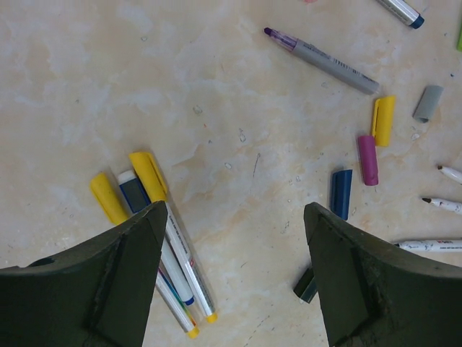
The actual length of the yellow cap seen at (382, 121) is close to 4.0 centimeters.
